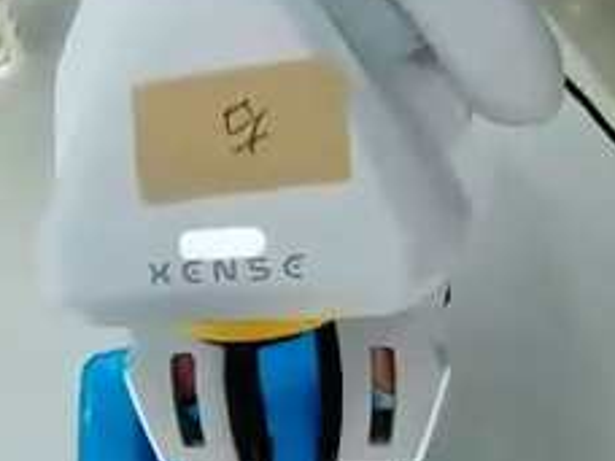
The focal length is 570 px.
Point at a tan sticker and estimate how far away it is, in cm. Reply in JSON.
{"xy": [244, 130], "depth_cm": 6.3}
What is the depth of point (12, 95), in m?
0.457
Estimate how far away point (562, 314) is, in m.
0.281
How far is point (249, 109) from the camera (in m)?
0.063
